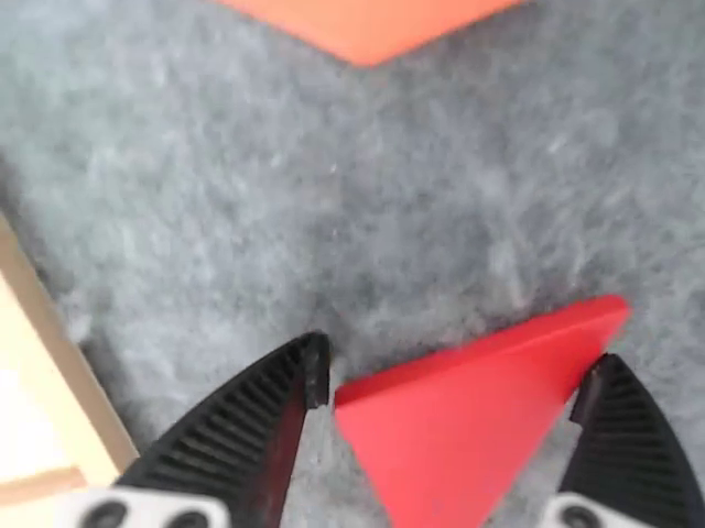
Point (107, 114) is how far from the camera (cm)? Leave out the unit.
10.5
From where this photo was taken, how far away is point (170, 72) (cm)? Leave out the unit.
10.2
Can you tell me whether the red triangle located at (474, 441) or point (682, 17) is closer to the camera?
point (682, 17)
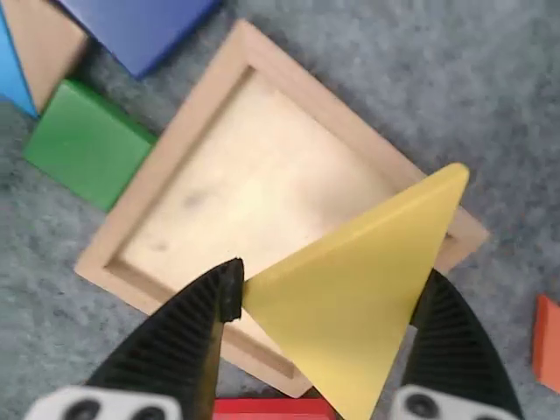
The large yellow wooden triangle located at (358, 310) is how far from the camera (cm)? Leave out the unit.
11.7
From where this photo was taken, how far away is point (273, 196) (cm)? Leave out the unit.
17.2
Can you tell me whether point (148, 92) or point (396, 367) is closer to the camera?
point (148, 92)
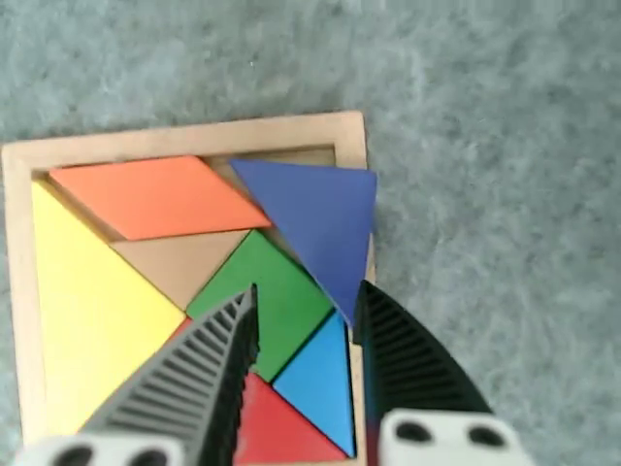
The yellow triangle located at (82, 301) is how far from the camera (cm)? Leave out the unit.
14.2
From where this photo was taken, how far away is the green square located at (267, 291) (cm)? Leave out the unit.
14.0
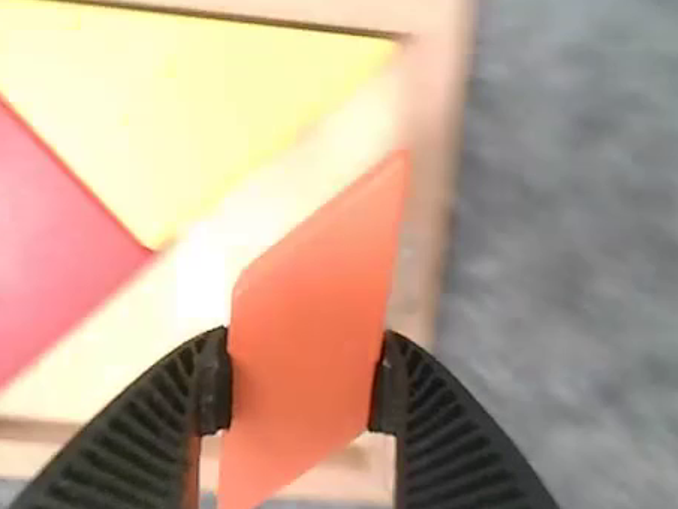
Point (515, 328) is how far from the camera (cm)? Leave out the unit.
17.7
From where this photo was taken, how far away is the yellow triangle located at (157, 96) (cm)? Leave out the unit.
14.8
